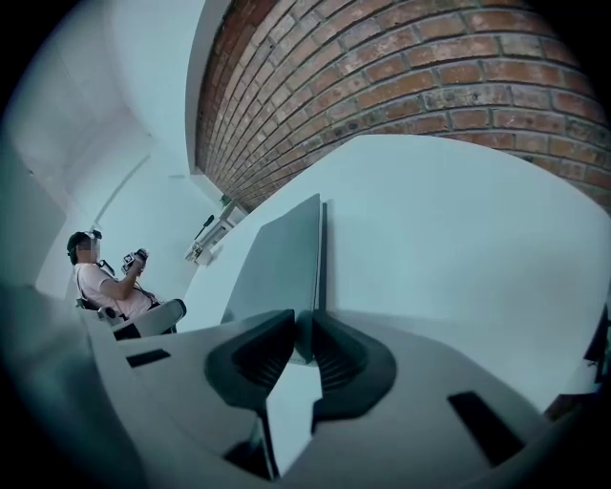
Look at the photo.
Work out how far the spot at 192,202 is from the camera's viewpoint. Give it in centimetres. 171.8 cm
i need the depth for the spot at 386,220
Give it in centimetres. 14.0 cm
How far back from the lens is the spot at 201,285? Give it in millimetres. 361 mm
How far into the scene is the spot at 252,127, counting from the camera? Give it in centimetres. 61.4 cm
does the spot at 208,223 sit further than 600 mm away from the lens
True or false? True
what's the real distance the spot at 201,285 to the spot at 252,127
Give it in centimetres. 77.3 cm
